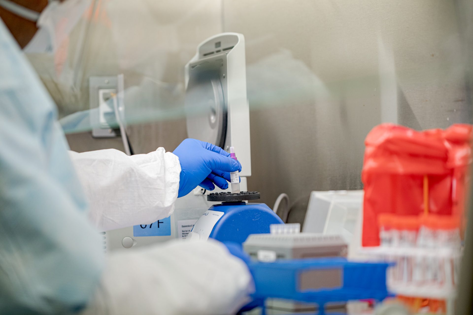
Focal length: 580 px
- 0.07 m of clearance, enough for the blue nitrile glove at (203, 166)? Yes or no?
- No
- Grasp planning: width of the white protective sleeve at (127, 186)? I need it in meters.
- About 0.13 m, judging by the image.
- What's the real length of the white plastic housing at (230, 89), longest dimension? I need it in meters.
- I'd say 0.24 m.
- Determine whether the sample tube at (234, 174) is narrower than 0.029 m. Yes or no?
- Yes
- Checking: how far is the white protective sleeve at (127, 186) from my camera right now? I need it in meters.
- 0.78 m.
